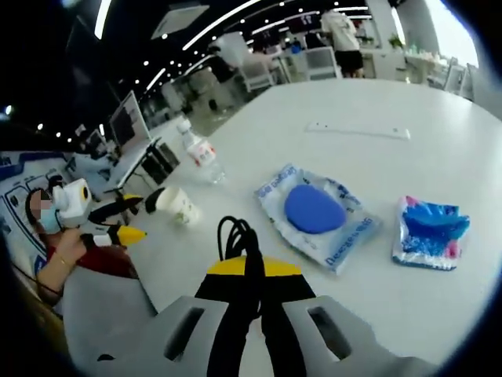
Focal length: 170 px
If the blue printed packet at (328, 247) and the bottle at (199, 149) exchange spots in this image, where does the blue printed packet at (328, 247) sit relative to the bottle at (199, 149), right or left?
left
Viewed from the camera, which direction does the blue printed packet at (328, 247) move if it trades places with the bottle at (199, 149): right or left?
left
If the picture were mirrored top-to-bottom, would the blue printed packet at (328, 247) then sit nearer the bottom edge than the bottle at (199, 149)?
no
